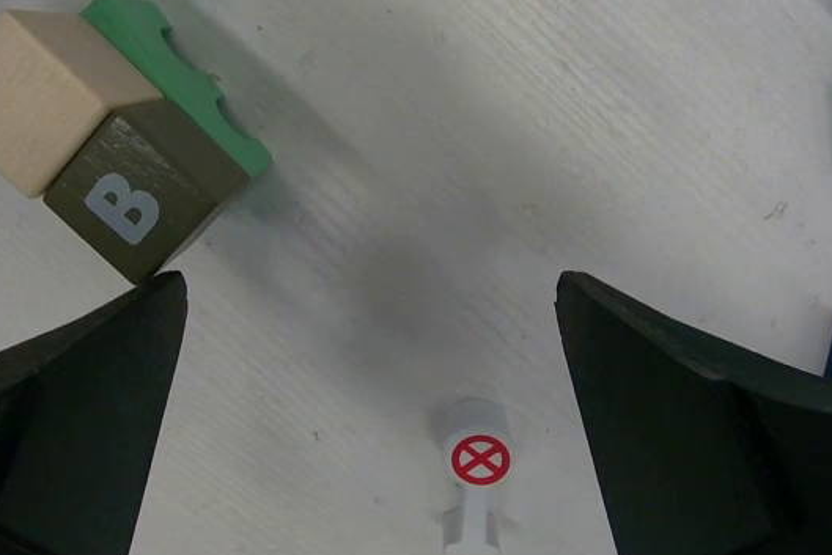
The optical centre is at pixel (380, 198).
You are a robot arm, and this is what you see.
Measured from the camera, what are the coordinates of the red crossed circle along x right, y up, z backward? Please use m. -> [0.029, -0.082, -0.190]
